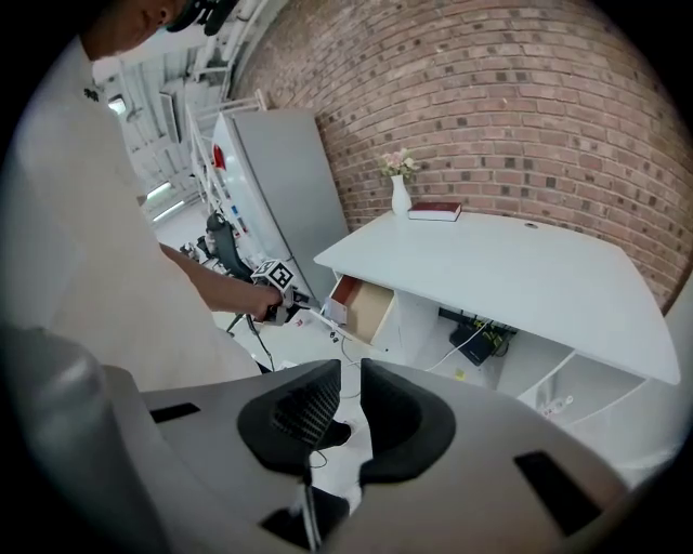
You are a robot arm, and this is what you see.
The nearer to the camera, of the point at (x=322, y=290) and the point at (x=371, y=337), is the point at (x=371, y=337).
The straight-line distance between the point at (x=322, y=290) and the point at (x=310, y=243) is 36.4 centimeters.
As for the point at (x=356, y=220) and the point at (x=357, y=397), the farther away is the point at (x=356, y=220).
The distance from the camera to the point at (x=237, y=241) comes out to 153.8 centimeters.
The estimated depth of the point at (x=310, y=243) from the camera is 107.2 centimeters.
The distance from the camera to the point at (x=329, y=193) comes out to 107.9 centimeters.
